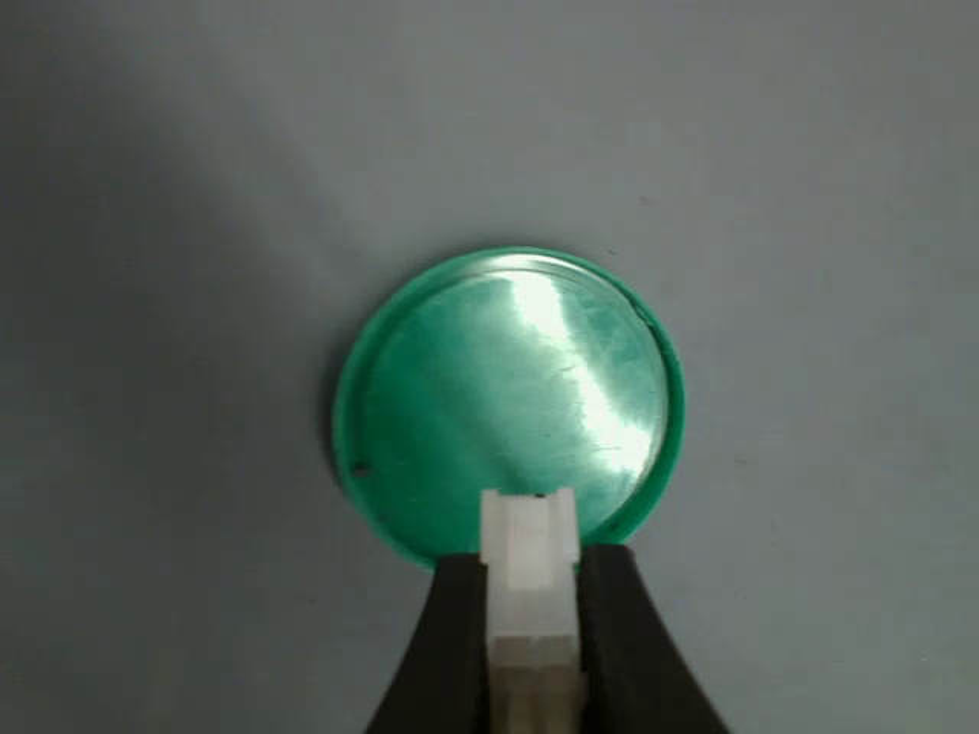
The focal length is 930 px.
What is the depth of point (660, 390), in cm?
23.2
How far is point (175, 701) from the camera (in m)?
0.24
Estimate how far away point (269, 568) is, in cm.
23.1
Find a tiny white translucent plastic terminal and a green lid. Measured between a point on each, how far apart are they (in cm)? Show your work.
Tiny white translucent plastic terminal: at (528, 534), depth ~ 11.3 cm
Green lid: at (514, 373), depth ~ 22.5 cm
Difference in the image plane ~ 1.9 cm
Depth difference = 22.5 - 11.3 = 11.2 cm
Distance = sqrt(difference in the image plane**2 + depth difference**2) = sqrt(1.9**2 + 11.2**2) = 11.4 cm
